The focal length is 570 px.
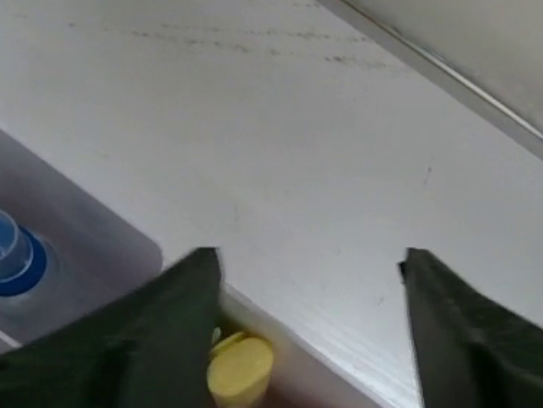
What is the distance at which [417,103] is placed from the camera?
384mm

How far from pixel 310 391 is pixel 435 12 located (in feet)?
0.942

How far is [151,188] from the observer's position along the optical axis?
0.326 meters

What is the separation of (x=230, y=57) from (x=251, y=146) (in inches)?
2.46

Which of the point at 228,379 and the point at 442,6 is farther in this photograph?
the point at 442,6

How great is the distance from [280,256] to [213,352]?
140 mm

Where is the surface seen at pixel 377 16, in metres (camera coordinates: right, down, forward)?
(0.078, -0.138, 0.408)

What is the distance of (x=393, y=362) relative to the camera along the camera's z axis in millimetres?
323

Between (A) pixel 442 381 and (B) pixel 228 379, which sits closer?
(A) pixel 442 381

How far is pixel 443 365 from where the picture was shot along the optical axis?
0.099 meters

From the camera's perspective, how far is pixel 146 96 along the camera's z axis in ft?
1.126

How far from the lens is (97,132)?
12.99 inches

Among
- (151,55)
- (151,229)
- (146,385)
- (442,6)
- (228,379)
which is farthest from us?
(442,6)

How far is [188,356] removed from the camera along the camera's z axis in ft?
0.397

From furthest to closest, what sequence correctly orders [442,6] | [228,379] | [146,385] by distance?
[442,6]
[228,379]
[146,385]

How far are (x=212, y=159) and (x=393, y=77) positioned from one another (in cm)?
14.2

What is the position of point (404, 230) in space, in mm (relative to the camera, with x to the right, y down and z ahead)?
(84, 17, 351)

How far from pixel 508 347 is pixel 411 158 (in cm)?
30.2

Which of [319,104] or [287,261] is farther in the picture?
[319,104]

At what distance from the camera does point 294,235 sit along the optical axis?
1.099 ft

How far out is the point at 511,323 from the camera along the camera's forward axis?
0.089 m

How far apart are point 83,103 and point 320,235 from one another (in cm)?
15.6

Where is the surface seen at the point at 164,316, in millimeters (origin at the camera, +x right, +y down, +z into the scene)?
(-19, 20, 104)
